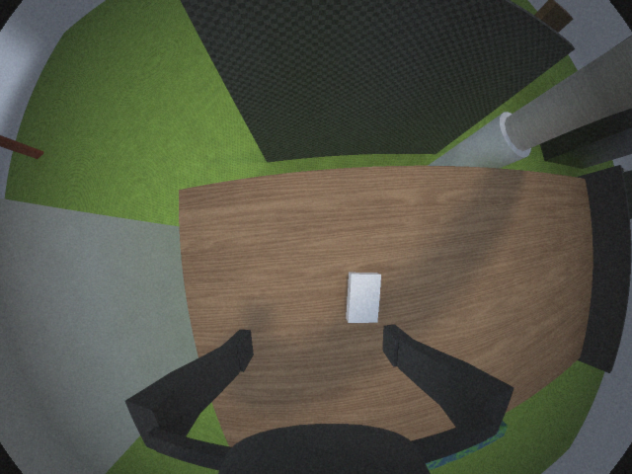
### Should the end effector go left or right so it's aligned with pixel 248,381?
left

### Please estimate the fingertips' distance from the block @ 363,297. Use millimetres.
131 mm

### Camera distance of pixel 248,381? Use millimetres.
280 mm

